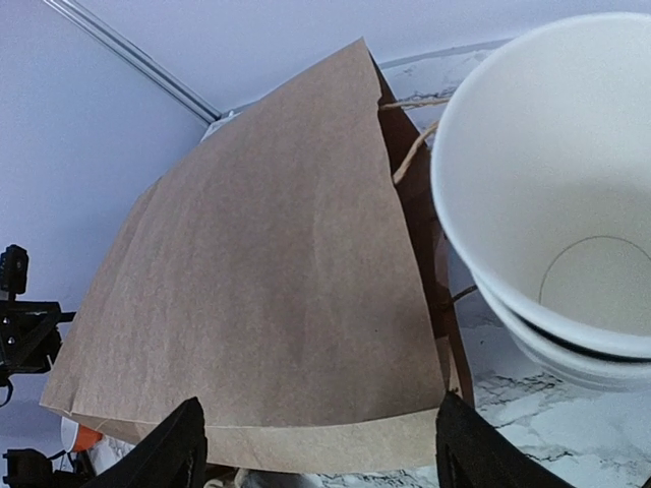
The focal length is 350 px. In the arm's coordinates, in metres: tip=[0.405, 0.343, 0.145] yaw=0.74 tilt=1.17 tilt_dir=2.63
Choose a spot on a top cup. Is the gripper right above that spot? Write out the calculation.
Top cup: at (541, 158)
Where the gripper would land: (355, 422)
Gap right in the picture: about 0.083 m
Gap up in the picture: about 0.063 m
Picture right, in the arm's axes = (cos(yaw), sin(yaw)) = (cos(0.74), sin(0.74)) = (0.738, 0.674)
Picture up, in the arm's axes = (-sin(yaw), cos(yaw)) = (-0.674, 0.738)
Move = gap right * picture right + gap up * picture up = 0.083 * (0.738, 0.674) + 0.063 * (-0.674, 0.738) = (0.019, 0.102) m
Target = tip + move = (0.405, 0.343) + (0.019, 0.102) = (0.424, 0.445) m
Distance to move = sqrt(0.019^2 + 0.102^2) = 0.104 m
Lined up (within 0.02 m)? 0.104 >= 0.02, so no
